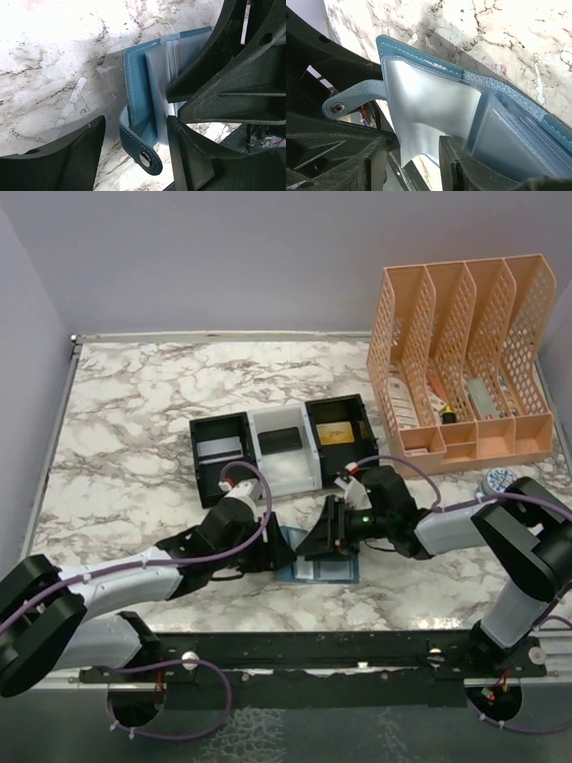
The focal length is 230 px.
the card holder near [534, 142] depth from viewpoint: 90 mm
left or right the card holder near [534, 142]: right
